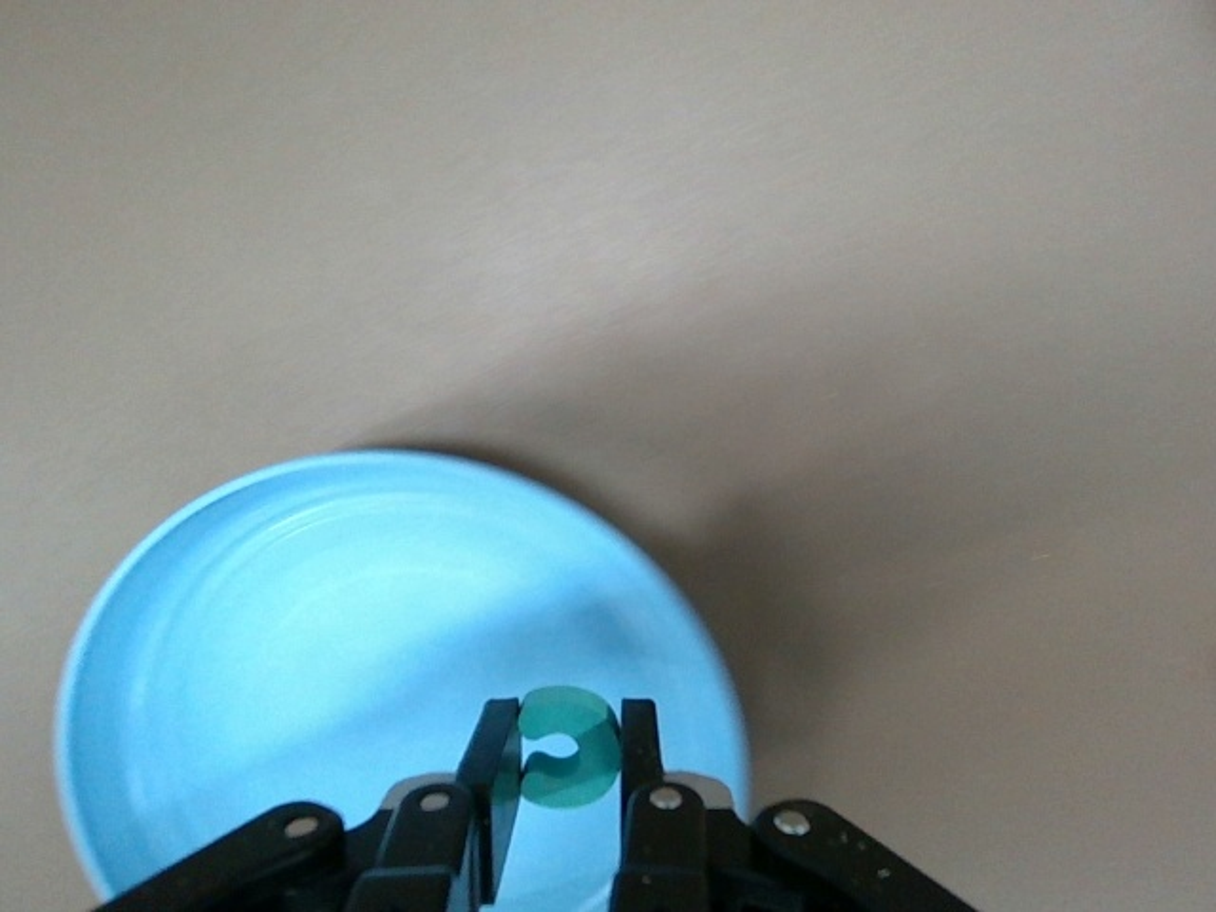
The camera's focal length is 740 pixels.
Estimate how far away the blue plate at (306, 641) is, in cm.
21.2
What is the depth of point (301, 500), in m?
0.211
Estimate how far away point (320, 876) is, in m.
0.105
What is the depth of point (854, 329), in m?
0.212
